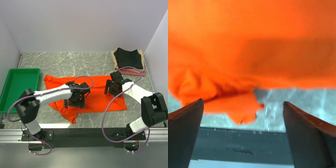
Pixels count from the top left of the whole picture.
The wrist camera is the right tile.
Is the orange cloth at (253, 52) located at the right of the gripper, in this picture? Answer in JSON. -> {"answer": true}
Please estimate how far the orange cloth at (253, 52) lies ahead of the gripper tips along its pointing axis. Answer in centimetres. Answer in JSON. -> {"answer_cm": 5.2}
